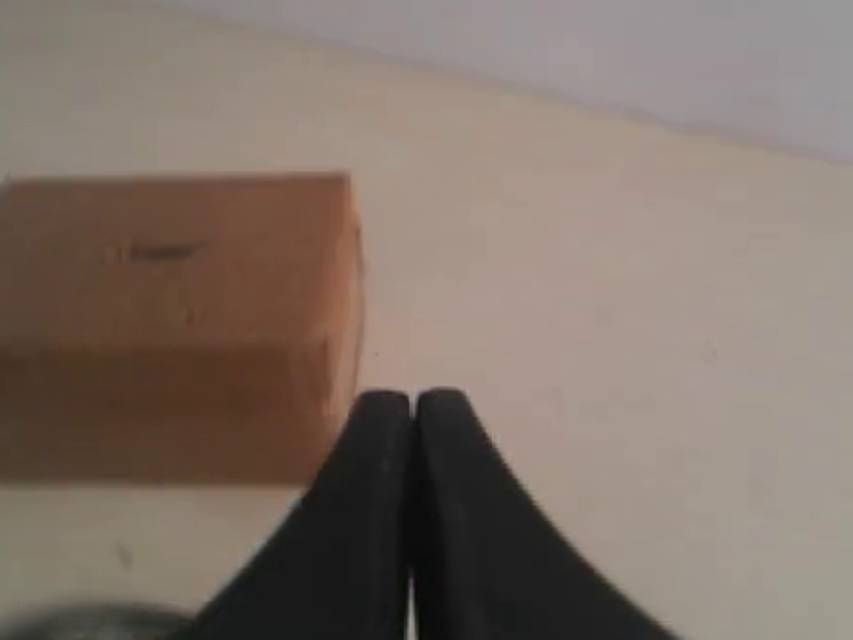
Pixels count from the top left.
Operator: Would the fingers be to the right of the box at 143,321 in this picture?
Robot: Yes.
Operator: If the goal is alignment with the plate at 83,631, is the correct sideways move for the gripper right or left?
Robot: Left.
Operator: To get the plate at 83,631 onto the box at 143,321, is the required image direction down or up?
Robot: Up.
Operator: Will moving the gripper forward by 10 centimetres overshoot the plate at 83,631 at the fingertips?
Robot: No.
